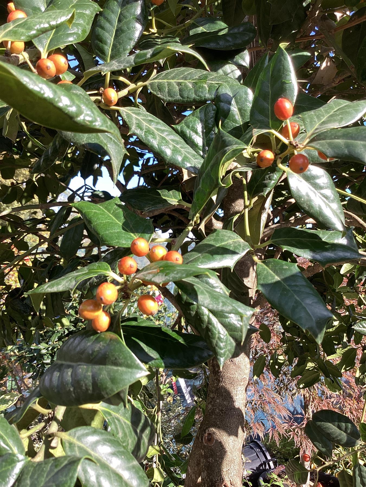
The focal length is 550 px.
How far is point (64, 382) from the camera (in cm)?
26.6
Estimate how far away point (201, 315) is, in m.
0.302
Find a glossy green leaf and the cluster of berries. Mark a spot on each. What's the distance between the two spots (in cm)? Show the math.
Glossy green leaf: at (144, 58), depth ~ 30.8 cm
Cluster of berries: at (112, 290), depth ~ 26.9 cm
Difference in the image plane ~ 12.9 cm
Depth difference = 30.8 - 26.9 = 3.9 cm
Distance = sqrt(difference in the image plane**2 + depth difference**2) = sqrt(12.9**2 + 3.9**2) = 13.5 cm
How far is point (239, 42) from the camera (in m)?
0.421
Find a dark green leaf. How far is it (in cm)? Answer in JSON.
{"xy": [90, 369], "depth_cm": 25.9}
